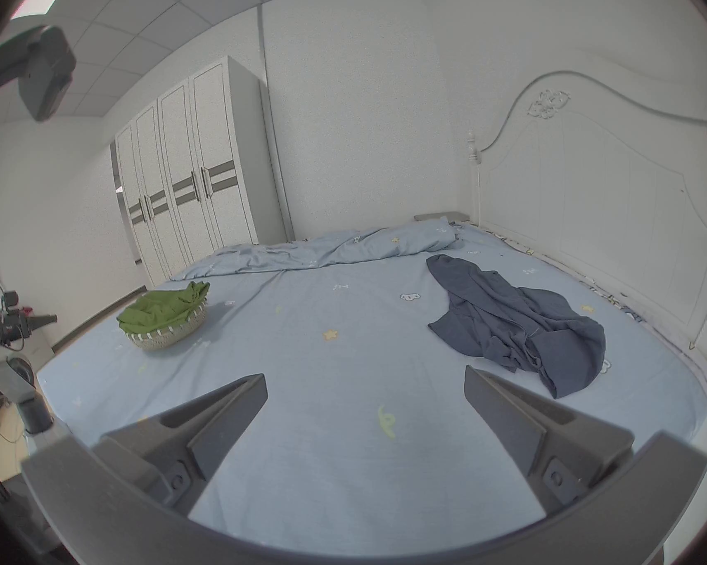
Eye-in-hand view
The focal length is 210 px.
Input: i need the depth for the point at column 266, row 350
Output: 438 mm
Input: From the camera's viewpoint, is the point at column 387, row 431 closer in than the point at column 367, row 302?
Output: yes
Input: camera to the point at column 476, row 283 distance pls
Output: 524 mm
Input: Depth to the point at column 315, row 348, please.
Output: 431 mm
